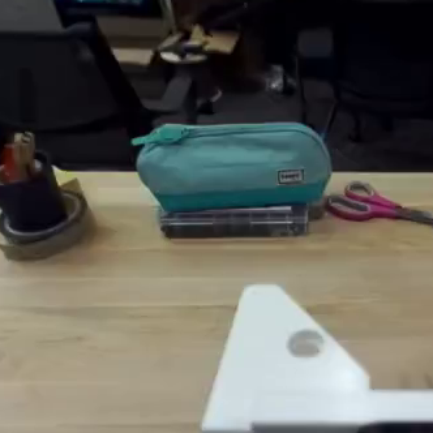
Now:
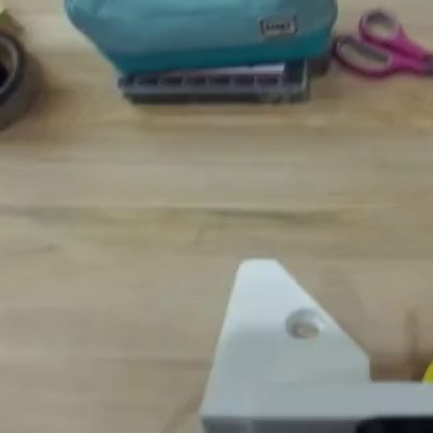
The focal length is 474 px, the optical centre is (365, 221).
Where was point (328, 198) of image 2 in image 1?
[326, 297]
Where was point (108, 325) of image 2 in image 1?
[129, 395]
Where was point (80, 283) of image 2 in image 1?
[105, 364]
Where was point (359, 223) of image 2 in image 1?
[353, 313]
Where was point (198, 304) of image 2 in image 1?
[214, 376]
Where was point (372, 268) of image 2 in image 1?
[366, 344]
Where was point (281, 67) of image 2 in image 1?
[288, 207]
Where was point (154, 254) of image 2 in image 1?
[175, 340]
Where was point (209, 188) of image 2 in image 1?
[226, 292]
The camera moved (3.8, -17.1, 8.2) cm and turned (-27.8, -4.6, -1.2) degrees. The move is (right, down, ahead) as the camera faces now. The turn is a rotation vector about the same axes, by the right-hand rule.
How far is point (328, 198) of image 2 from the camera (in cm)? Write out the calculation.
Same point in image 1: (326, 297)
Lens distortion: small
With the camera's turn undone = (326, 297) rotated by (27.8, 4.6, 1.2) degrees = (365, 60)
Disparity in y = 60 - 198 = -138 px
Pixels from centre = 60 - 221 = -161 px
Depth = (focal length × move down - pixels from centre × move ahead) / disparity = (474 × (-17.1) - (-161) × 8.2) / (-138) = (-8105.4 - (-1320.2)) / (-138) = -6785.2 / (-138) = 49.2 cm
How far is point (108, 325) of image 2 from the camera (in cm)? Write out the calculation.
Same point in image 1: (129, 395)
Lens distortion: small
With the camera's turn undone = (129, 395) rotated by (27.8, 4.6, 1.2) degrees = (185, 151)
Disparity in y = 151 - 325 = -174 px
Pixels from centre = 151 - 221 = -70 px
Depth = (focal length × move down - pixels from centre × move ahead) / disparity = (474 × (-17.1) - (-70) × 8.2) / (-174) = (-8105.4 - (-574)) / (-174) = -7531.4 / (-174) = 43.3 cm
